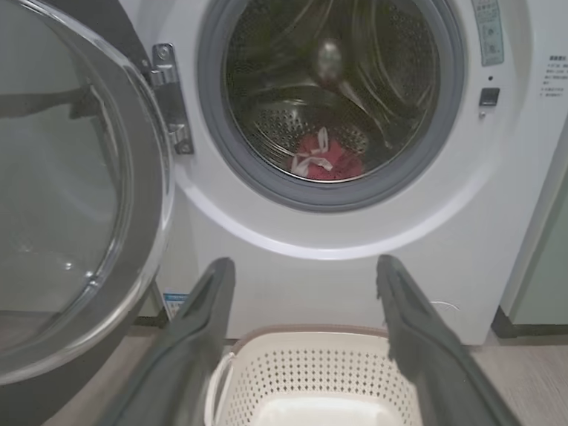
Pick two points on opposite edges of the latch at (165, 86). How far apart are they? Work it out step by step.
Physical size ≈ 13.9 cm
Opposite edges: (157, 44), (179, 154)
Apparent size = √((179 − 157)² + (154 − 44)²) = 112 px
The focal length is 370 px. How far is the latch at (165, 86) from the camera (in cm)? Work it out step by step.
Depth = focal length × physical size / apparent size = 370 × 13.9 / 112 = 45.9 cm
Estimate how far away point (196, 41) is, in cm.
43.1
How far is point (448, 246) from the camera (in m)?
0.562
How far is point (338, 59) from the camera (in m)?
0.447
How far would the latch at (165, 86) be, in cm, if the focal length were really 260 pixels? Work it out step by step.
Depth = focal length × physical size / apparent size = 260 × 13.9 / 112 = 32.3 cm
